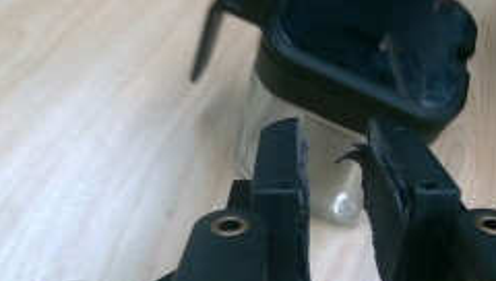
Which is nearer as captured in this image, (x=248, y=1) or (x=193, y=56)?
(x=248, y=1)

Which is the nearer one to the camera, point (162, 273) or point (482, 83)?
point (162, 273)

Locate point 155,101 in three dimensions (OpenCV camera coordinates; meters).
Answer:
(-0.046, -0.019, 0.237)

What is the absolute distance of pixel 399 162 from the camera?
0.272 feet

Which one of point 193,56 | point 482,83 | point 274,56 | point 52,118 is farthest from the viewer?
point 482,83

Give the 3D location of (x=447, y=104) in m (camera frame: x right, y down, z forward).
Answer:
(0.066, -0.012, 0.142)

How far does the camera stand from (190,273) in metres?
0.062

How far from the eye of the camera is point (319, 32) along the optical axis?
0.499 ft

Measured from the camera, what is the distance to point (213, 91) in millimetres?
246

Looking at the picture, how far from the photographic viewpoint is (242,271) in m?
0.061

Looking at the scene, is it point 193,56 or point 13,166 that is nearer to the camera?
point 13,166

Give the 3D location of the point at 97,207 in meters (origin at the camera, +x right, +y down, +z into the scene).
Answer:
(-0.064, 0.029, 0.200)

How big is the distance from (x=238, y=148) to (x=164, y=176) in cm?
3.8

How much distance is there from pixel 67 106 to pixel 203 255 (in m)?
0.184

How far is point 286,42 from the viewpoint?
0.489 feet

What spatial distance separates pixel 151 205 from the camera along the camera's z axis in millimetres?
204

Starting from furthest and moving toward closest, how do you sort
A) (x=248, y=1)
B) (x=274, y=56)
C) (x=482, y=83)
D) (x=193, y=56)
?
(x=482, y=83), (x=193, y=56), (x=248, y=1), (x=274, y=56)

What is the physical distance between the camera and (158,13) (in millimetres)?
275

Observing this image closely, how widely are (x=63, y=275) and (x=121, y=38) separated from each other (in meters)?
0.134

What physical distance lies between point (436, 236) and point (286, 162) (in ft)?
0.101

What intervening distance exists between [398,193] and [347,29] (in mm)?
89

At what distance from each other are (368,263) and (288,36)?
112 millimetres

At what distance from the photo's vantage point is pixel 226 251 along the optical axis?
66mm
